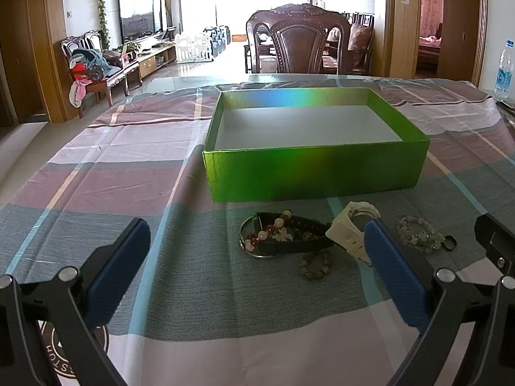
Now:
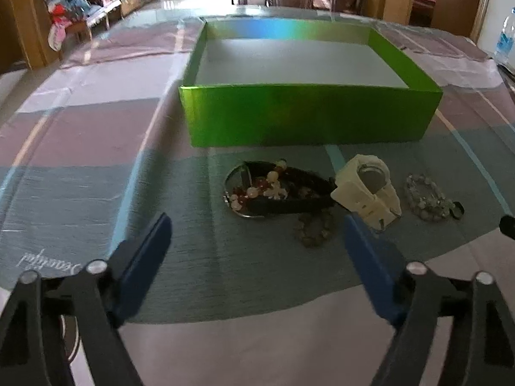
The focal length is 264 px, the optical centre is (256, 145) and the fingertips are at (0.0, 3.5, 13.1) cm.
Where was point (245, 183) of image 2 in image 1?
[257, 229]
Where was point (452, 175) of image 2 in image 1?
[445, 212]
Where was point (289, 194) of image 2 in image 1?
[294, 238]
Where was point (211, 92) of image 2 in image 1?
[228, 155]
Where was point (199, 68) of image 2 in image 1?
[218, 134]
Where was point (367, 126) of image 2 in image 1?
[362, 178]
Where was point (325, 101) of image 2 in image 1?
[327, 159]
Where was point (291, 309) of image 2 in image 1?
[293, 330]
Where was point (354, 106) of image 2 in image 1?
[348, 162]
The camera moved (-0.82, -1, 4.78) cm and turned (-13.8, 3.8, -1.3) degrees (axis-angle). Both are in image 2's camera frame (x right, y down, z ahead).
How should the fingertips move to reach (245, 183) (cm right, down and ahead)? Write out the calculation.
Match in image 1: (257, 229)
Lens distortion: too large to triangulate
Depth ~ 21.0 cm
Right of the camera = (x - centre x) * depth / focal length = (245 - 256) * 21.0 / 264 = -0.9 cm
Down from the camera = (y - centre y) * depth / focal length = (183 - 145) * 21.0 / 264 = 3.0 cm
From the fingertips = (right, down, depth) - fingertips = (-0.9, 3.0, 21.0) - (0.0, 3.5, 13.1) = (-0.9, -0.5, 7.9) cm
Between the fingers? no
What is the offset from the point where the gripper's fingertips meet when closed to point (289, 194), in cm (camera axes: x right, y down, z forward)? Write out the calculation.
Match in image 1: (294, 238)
Lens distortion: too large to triangulate
Depth ~ 20.6 cm
Right of the camera = (x - centre x) * depth / focal length = (289 - 256) * 20.6 / 264 = 2.6 cm
Down from the camera = (y - centre y) * depth / focal length = (194 - 145) * 20.6 / 264 = 3.8 cm
From the fingertips = (right, down, depth) - fingertips = (2.6, 3.8, 20.6) - (0.0, 3.5, 13.1) = (2.6, 0.3, 7.5) cm
Between the fingers? no
